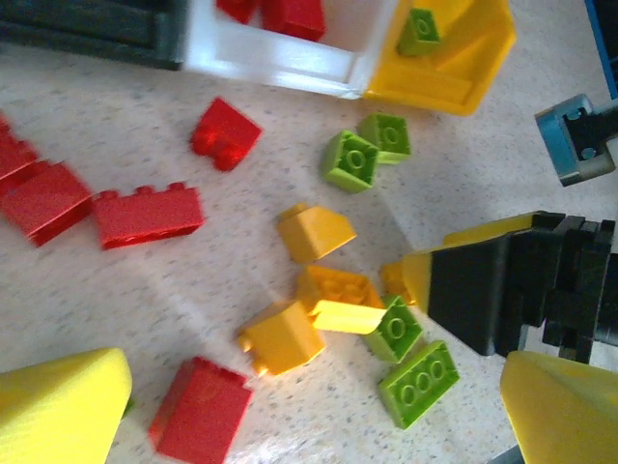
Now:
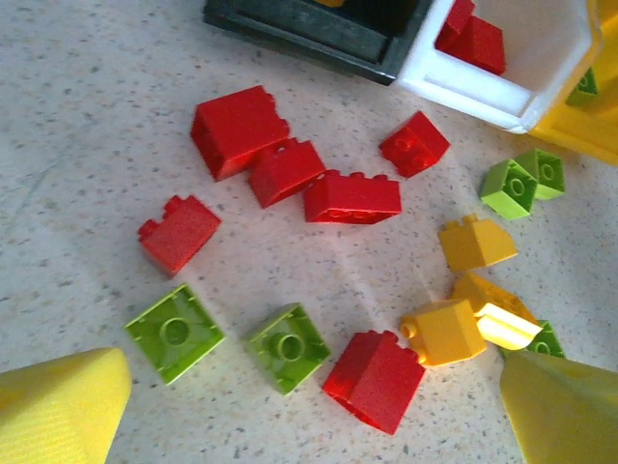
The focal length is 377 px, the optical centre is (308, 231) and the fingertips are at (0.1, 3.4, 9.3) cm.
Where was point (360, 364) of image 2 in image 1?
[174, 405]
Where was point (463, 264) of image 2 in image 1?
[303, 256]
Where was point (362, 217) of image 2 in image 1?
[166, 234]
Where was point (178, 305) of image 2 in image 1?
out of view
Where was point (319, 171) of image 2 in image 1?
[81, 198]
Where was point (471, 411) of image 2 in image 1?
[333, 402]
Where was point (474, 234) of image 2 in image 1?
[302, 226]
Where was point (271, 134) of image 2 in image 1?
[4, 165]
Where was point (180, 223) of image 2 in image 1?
out of view
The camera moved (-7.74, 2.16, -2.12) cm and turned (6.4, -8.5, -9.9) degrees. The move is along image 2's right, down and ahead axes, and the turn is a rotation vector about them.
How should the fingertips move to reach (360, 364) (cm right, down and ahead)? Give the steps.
Match in image 1: (174, 405)
Lens distortion: small
With the camera's turn undone = (174, 405) rotated by (-6.4, 8.5, 9.9) degrees = (197, 427)
Shift in x = 197 - 360 = -163 px
Pixels from centre = 197 - 308 = -111 px
Depth = (focal length × move right - pixels from centre × move ahead) / shift = (377 × (-7.74) - (-111) × (-2.12)) / (-163) = (-2917.98 - 235.32) / (-163) = -3153.3 / (-163) = 19.3 cm
Right of the camera = (x - centre x) × depth / focal length = (360 - 308) × 19.3 / 377 = 2.7 cm
Down from the camera = (y - centre y) × depth / focal length = (364 - 231) × 19.3 / 377 = 6.8 cm
Offset = (right, down, depth) - fingertips = (2.7, 6.8, 19.3) - (0.1, 3.4, 9.3) = (2.6, 3.4, 10.0) cm
Would the fingertips close on that exact spot? no
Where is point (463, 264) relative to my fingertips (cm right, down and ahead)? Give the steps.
Match in image 1: (303, 256)
Lens distortion: small
With the camera's turn undone = (303, 256) rotated by (-6.4, 8.5, 9.9) degrees = (351, 303)
Shift in x = 351 - 463 = -112 px
Pixels from centre = 351 - 308 = 43 px
Depth = (focal length × move right - pixels from centre × move ahead) / shift = (377 × (-7.74) - 43 × (-2.12)) / (-112) = (-2917.98 - (-91.16)) / (-112) = -2826.82 / (-112) = 25.2 cm
Right of the camera = (x - centre x) × depth / focal length = (463 - 308) × 25.2 / 377 = 10.4 cm
Down from the camera = (y - centre y) × depth / focal length = (264 - 231) × 25.2 / 377 = 2.2 cm
Offset = (right, down, depth) - fingertips = (10.4, 2.2, 25.2) - (0.1, 3.4, 9.3) = (10.3, -1.2, 15.9) cm
Would the fingertips close on that exact spot? no
